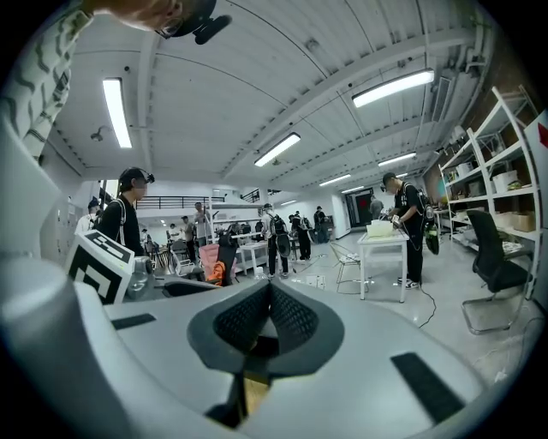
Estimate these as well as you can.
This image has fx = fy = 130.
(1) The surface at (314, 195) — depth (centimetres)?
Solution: Approximately 481.2 cm.
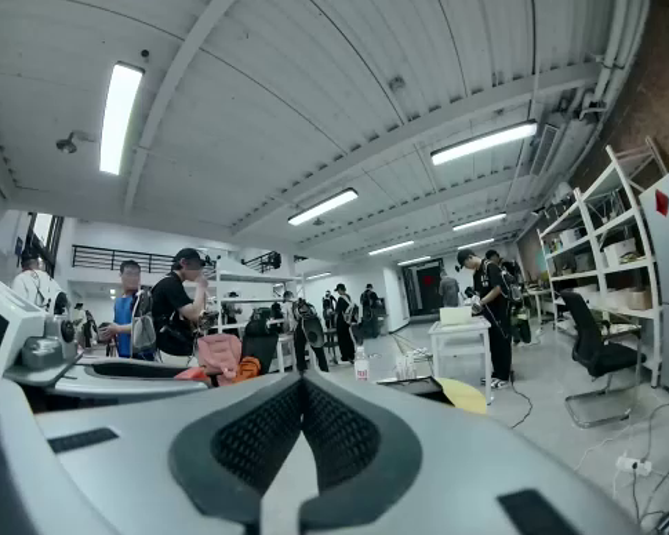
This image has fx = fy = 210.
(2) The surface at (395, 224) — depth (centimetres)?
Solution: Approximately 483.3 cm.
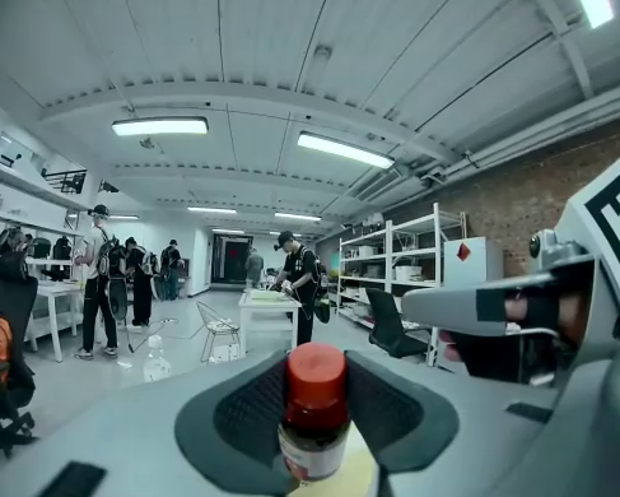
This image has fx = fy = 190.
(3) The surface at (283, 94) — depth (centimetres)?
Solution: Approximately 165.8 cm.
